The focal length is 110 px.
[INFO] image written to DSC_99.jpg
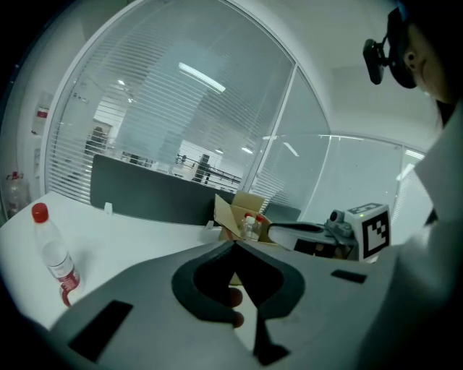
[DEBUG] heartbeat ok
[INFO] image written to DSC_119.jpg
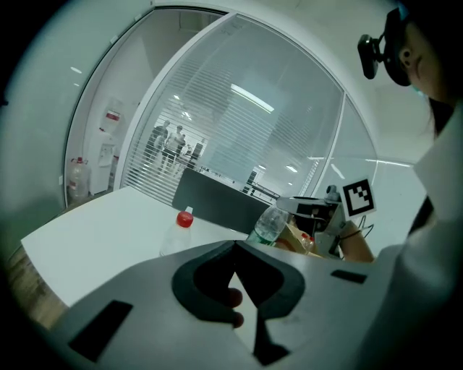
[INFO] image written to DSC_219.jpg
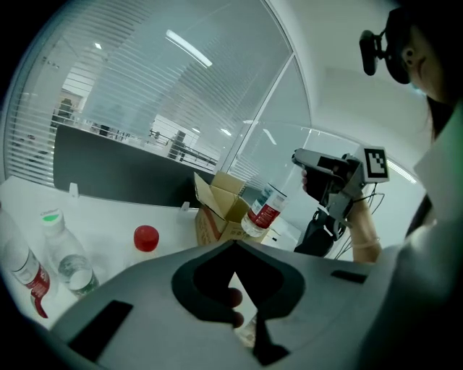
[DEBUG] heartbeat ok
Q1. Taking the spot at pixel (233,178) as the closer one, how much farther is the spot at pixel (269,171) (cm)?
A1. 57.1 cm

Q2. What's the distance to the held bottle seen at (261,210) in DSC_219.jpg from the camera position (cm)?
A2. 23.8 cm

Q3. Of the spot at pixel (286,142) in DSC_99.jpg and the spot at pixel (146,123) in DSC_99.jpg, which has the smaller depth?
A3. the spot at pixel (146,123) in DSC_99.jpg

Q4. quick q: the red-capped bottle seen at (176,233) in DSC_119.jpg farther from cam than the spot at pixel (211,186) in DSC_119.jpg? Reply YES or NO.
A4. NO

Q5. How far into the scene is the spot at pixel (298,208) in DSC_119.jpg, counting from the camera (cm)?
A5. 19.3 cm

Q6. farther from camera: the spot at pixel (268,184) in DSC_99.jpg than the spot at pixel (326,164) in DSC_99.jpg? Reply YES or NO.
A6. NO

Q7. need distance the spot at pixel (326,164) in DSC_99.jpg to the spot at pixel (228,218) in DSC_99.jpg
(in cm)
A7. 184.2 cm

